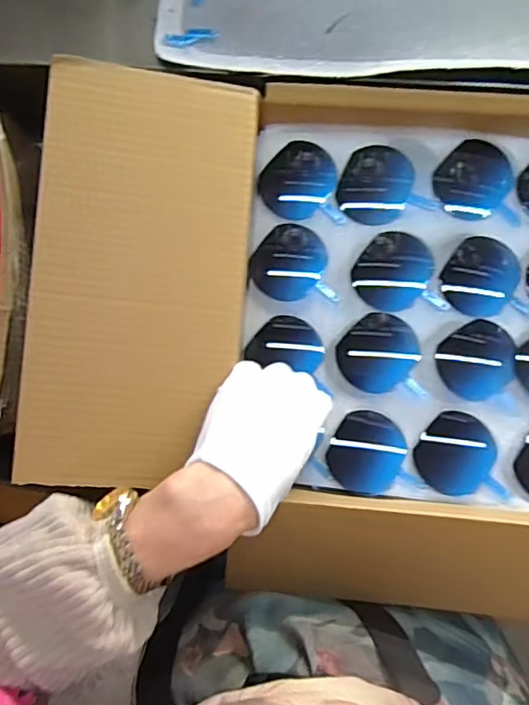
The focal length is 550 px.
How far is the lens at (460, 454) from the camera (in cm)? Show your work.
Endpoints: (455, 411), (455, 496)
True span ~ 6.7 cm
Apparent span = 496 - 411 = 85 px
Depth = focal length * true span / apparent span = 550 * 6.7 / 85 = 43.4 cm
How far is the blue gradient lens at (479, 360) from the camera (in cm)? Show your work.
Endpoints: (475, 319), (474, 401)
True span ~ 6.5 cm
Apparent span = sqrt((475 - 474)**2 + (401 - 319)**2) = 82 px
Depth = focal length * true span / apparent span = 550 * 6.5 / 82 = 43.6 cm
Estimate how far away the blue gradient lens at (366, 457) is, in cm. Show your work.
Endpoints: (365, 410), (365, 495)
True span ~ 6.6 cm
Apparent span = 495 - 410 = 85 px
Depth = focal length * true span / apparent span = 550 * 6.6 / 85 = 42.7 cm
